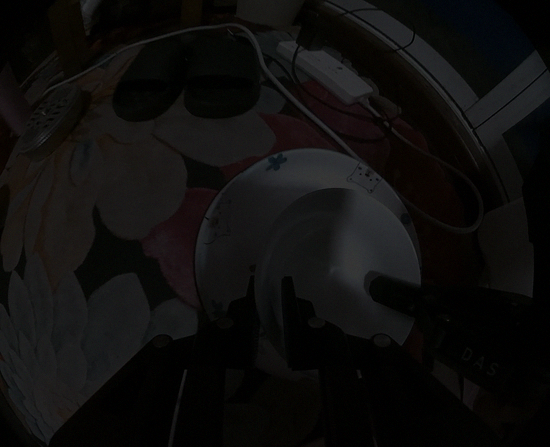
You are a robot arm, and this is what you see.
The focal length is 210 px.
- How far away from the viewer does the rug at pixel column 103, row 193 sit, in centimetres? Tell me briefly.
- I'd say 16.8 centimetres.
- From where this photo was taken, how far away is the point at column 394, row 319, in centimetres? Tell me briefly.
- Somewhere near 11.4 centimetres.
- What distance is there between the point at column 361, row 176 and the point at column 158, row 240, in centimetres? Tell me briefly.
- That's roughly 19.6 centimetres.
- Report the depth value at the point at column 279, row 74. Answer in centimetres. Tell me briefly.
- Somewhere near 27.6 centimetres.
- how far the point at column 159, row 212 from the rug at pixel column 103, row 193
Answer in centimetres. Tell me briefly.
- Straight line: 7.6 centimetres.
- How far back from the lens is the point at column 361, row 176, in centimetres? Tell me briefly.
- About 17.9 centimetres.
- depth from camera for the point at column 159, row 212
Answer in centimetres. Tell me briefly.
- Roughly 18.0 centimetres from the viewpoint.
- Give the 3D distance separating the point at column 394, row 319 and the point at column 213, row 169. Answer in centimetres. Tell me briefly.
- Estimated: 20.6 centimetres.
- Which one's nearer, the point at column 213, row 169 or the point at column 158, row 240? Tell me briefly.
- Looks like the point at column 158, row 240.
